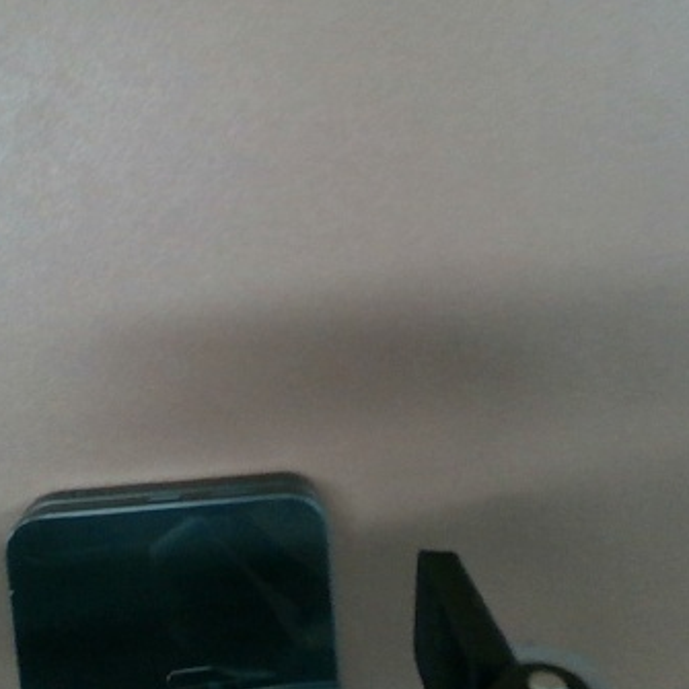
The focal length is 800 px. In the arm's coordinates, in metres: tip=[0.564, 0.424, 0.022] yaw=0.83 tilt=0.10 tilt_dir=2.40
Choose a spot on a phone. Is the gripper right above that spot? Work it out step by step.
Phone: pixel (175, 601)
Spot straight below the gripper: (192, 552)
Error right in the image ≈ -0.004 m
Error up in the image ≈ -0.010 m
Image right, in the arm's axes = (cos(yaw), sin(yaw)) = (cos(0.83), sin(0.83)) = (0.675, 0.738)
Image up, in the arm's axes = (-sin(yaw), cos(yaw)) = (-0.738, 0.675)
Move = error right · image right + error up · image up = -0.004 · (0.675, 0.738) + (-0.010) · (-0.738, 0.675) = (0.005, -0.010) m
Target = tip + move = (0.564, 0.424) + (0.005, -0.010) = (0.569, 0.414) m
Distance to move = √(0.005² + (-0.010)²) = 0.011 m
Lined up (within 0.02 m)? 0.011 < 0.02, so yes
